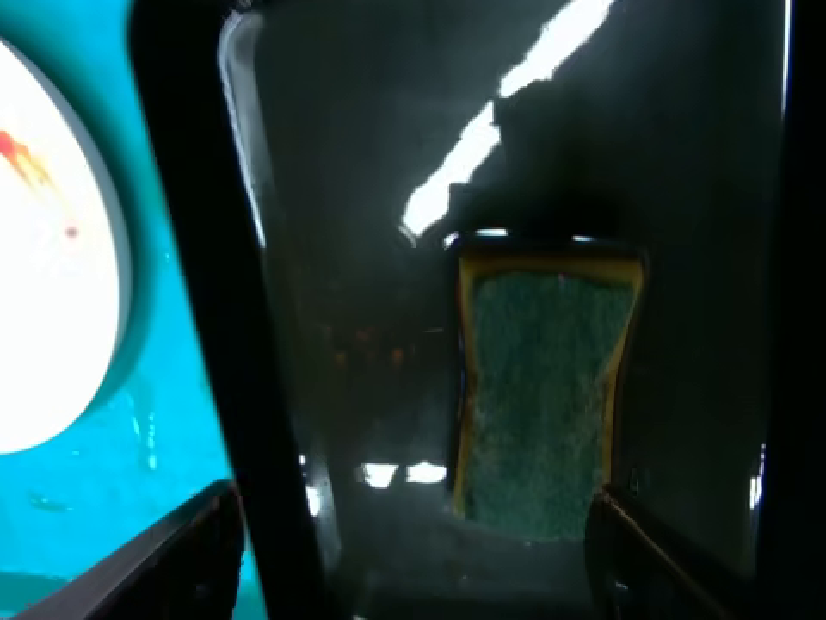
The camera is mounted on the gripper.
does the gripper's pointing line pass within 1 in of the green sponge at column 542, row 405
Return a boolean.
False
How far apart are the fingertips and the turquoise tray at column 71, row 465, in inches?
9.2
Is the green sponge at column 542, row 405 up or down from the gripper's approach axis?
down
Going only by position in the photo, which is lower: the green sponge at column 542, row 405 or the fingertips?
The fingertips
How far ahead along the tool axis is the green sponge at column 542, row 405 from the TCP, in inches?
2.9
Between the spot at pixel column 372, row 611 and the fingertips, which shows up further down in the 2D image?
The spot at pixel column 372, row 611
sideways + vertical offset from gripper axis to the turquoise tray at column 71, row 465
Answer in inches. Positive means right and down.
(-6.3, 4.1)
